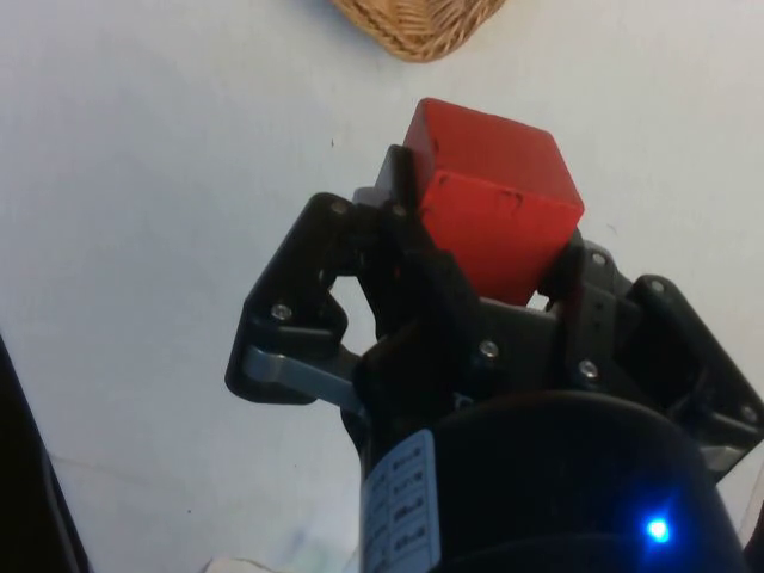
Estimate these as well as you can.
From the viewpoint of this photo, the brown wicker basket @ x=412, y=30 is 471 mm away.
